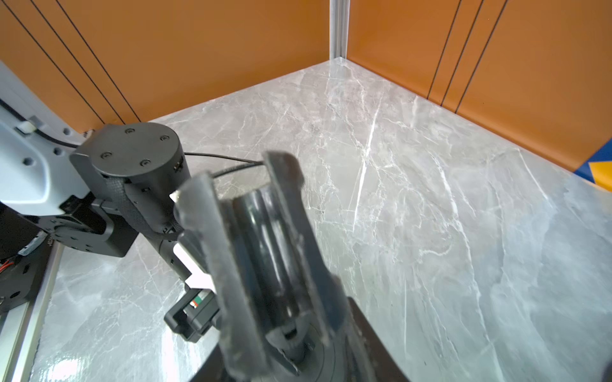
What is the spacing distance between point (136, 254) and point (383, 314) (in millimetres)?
326

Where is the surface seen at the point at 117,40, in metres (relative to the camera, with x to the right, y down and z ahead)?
(-0.392, -0.293, 0.461)

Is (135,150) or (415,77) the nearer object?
(135,150)

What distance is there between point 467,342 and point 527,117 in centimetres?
37.3

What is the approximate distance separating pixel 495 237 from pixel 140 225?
38.7 centimetres

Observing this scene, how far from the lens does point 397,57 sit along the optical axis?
539 mm

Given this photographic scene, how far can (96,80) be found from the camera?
1.581ft

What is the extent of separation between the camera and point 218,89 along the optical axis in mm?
614

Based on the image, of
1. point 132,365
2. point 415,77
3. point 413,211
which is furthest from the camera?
point 415,77

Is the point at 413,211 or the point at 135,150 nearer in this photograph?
the point at 135,150

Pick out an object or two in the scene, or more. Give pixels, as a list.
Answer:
- black clip [262,237]

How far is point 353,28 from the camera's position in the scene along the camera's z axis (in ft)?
2.065

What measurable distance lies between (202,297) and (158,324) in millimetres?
128

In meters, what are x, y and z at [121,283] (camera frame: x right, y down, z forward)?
(-0.227, 0.116, 0.274)

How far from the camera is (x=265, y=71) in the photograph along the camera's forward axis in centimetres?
64.4

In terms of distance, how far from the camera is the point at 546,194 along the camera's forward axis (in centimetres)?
29.7

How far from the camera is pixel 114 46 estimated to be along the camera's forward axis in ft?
1.522

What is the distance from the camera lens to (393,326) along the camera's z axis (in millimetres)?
217
